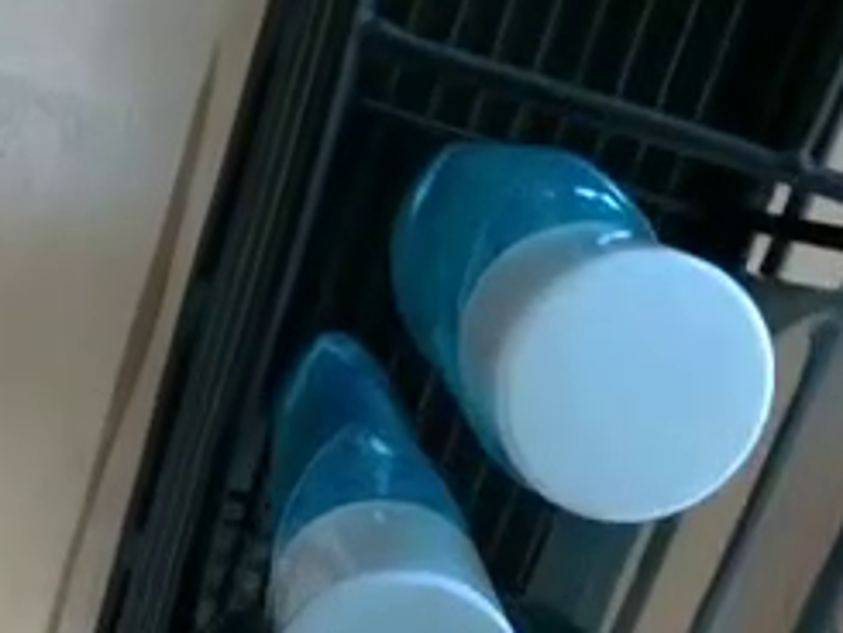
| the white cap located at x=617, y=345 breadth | 0.025 m |
